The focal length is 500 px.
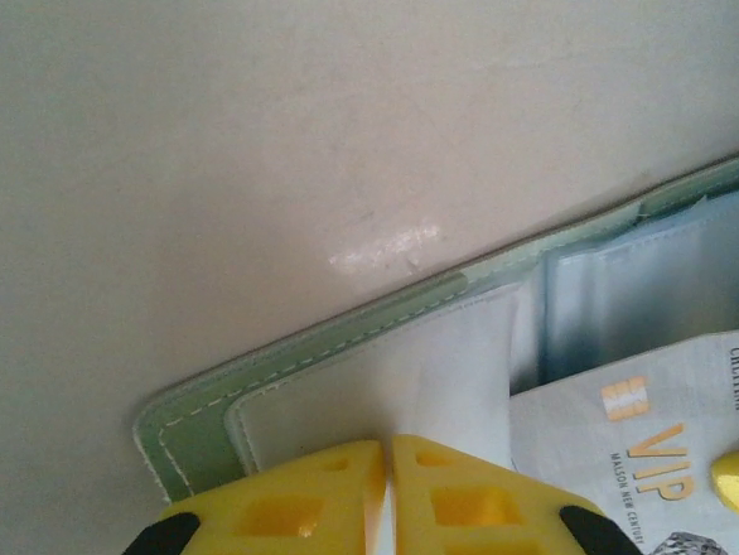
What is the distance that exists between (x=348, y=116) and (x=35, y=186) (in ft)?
0.130

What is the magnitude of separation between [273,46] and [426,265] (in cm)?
4.3

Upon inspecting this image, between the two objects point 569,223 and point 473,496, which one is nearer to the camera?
point 473,496

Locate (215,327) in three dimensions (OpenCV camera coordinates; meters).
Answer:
(-0.023, 0.007, 0.073)

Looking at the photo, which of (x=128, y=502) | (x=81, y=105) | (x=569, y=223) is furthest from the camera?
(x=569, y=223)

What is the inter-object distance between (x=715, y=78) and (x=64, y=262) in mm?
123

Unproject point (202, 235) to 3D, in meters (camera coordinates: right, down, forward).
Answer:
(-0.023, -0.006, 0.067)

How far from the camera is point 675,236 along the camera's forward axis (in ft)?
0.346

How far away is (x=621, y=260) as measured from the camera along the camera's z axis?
0.101 m

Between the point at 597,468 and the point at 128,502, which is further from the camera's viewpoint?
the point at 597,468

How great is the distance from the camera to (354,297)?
82mm

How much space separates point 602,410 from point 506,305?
0.109 ft

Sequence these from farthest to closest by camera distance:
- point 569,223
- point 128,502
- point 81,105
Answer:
point 569,223, point 128,502, point 81,105

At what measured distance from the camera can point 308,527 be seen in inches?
2.75

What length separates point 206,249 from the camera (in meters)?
0.068

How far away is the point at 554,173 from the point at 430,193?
2.7cm

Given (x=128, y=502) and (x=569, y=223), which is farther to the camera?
(x=569, y=223)

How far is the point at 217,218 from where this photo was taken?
67 millimetres

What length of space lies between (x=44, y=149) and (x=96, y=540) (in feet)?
0.198

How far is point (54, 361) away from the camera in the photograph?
0.064 meters

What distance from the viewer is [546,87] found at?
8.3cm

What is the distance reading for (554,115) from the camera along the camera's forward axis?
0.282 feet

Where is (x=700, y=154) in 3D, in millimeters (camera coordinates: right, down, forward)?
(73, -27, 109)
